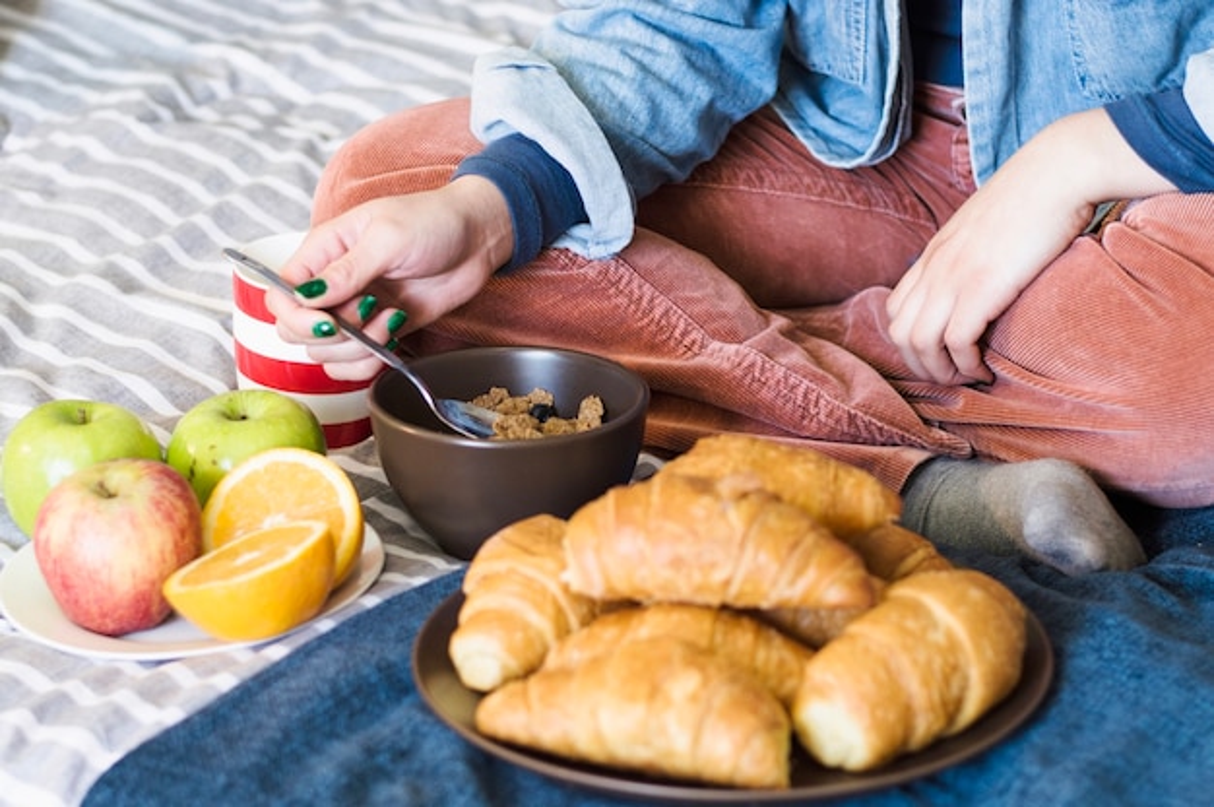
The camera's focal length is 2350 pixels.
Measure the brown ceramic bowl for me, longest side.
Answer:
13.1cm
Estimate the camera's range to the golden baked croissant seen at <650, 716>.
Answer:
91.4cm
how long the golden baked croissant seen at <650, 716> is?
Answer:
12.0cm
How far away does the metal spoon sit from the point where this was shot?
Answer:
120.2cm
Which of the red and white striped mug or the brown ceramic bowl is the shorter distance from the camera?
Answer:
the brown ceramic bowl
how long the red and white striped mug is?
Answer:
12.8cm
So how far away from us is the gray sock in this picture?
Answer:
119.0cm
